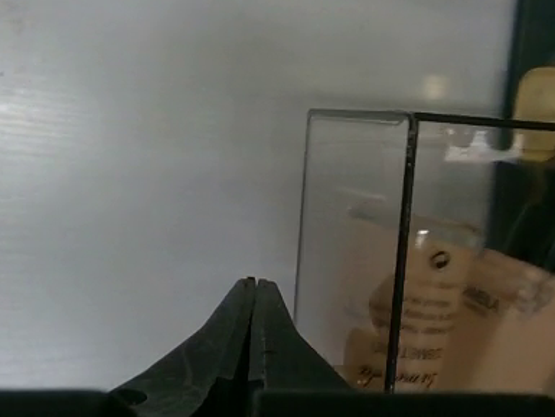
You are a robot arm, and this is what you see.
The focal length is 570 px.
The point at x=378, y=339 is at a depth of 15.4 centimetres.
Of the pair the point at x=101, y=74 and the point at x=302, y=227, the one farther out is the point at x=302, y=227.
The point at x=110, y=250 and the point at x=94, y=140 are 4.7 centimetres apart.
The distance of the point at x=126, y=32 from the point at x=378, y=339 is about 15.6 centimetres.
